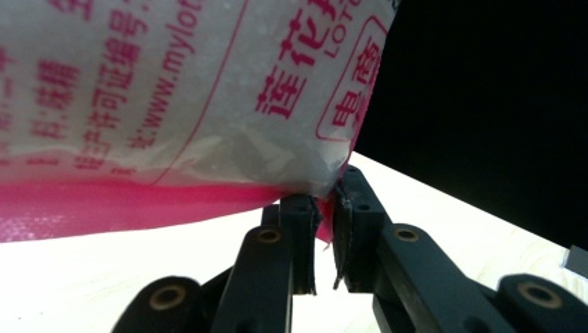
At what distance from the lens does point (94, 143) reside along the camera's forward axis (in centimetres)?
6.9

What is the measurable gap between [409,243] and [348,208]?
0.68 inches

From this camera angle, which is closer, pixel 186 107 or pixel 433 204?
pixel 186 107

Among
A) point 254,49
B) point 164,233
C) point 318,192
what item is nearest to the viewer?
point 254,49

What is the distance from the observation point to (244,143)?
0.247 feet

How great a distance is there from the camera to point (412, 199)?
30.2 centimetres

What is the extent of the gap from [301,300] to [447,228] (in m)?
0.162

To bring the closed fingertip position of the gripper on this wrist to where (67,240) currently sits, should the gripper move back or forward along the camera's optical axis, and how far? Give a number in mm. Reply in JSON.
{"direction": "forward", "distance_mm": 68}

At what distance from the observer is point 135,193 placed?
0.072 m

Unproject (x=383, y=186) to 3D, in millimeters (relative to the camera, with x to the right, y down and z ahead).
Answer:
(93, 21, 315)

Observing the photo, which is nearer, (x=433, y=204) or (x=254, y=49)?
(x=254, y=49)

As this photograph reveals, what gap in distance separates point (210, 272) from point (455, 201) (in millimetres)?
257

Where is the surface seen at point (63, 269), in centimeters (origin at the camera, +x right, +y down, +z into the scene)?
(-12.6, 5.6, 16.3)

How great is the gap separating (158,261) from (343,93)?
15.7 cm

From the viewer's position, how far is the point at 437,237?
0.249 m

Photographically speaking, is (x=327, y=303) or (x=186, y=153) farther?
(x=327, y=303)

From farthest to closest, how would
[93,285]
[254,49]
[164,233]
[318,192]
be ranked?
1. [164,233]
2. [93,285]
3. [318,192]
4. [254,49]

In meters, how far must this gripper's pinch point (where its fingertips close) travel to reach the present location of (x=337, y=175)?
0.020

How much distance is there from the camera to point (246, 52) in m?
0.061

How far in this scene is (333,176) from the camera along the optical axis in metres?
0.093

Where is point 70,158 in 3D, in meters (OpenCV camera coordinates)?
(-0.055, -0.002, 0.073)

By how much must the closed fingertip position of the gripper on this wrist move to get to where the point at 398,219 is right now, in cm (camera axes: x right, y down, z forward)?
(8.2, 3.9, 15.0)

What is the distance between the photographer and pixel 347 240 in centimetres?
8.0

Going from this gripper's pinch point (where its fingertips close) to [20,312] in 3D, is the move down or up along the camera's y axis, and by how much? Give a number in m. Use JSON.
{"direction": "down", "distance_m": 0.060}

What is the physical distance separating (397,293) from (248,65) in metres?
0.057

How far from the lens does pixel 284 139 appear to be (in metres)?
0.079

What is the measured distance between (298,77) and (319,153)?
24 mm
